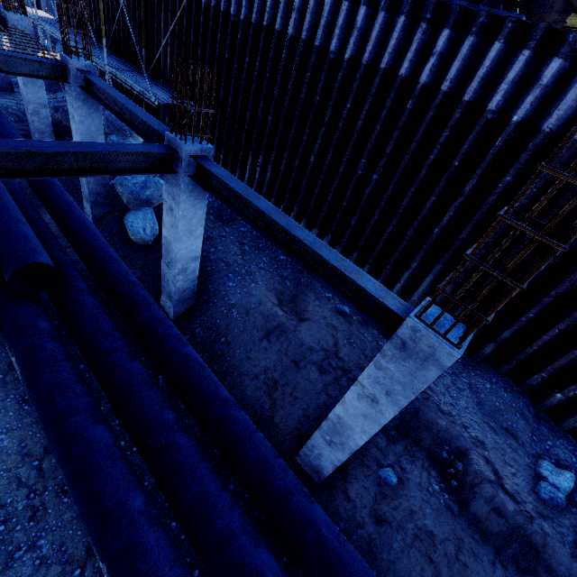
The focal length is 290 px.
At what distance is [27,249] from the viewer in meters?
5.00

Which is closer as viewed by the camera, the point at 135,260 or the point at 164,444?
the point at 164,444

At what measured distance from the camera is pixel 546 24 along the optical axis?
4.67 metres

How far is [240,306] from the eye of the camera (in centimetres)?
744

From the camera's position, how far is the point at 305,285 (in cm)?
855

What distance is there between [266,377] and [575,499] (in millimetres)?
6217

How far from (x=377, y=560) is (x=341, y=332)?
13.7 feet

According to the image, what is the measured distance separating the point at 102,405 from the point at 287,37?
10.1 meters

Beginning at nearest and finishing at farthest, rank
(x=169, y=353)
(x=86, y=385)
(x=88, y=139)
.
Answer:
(x=86, y=385)
(x=169, y=353)
(x=88, y=139)

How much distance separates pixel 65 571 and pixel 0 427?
2.68 metres

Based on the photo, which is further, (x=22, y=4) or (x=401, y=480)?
(x=22, y=4)

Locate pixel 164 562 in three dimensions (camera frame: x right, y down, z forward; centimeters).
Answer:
(-137, 302, 318)

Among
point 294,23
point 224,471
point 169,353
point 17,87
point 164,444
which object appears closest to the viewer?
point 164,444

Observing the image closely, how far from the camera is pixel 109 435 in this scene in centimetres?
399

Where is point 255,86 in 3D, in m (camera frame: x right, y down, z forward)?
(-1.02, -6.25, 8.91)

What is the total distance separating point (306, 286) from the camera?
8539mm

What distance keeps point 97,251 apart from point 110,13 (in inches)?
543

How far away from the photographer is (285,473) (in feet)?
13.7

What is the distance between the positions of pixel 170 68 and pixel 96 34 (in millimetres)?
7027

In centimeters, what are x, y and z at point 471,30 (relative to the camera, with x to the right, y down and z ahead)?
(335, -474, 529)

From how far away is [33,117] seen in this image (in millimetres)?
10672

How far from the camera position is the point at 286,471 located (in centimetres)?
422

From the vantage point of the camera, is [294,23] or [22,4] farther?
[22,4]
